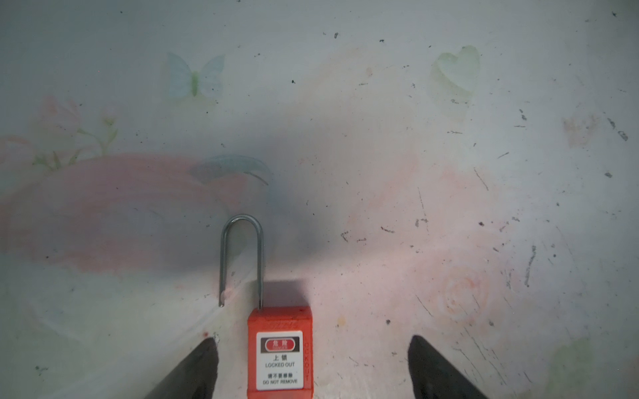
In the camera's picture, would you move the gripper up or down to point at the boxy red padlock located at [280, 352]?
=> down
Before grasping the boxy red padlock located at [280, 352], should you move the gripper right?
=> no
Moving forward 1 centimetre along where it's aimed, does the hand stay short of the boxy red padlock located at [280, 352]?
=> yes
